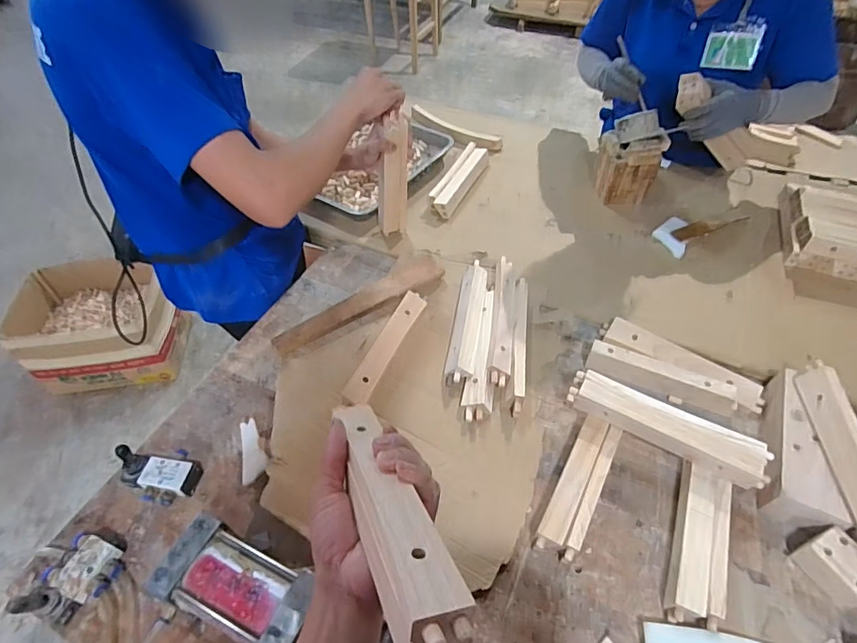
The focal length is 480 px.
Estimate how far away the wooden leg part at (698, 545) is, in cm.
62.5
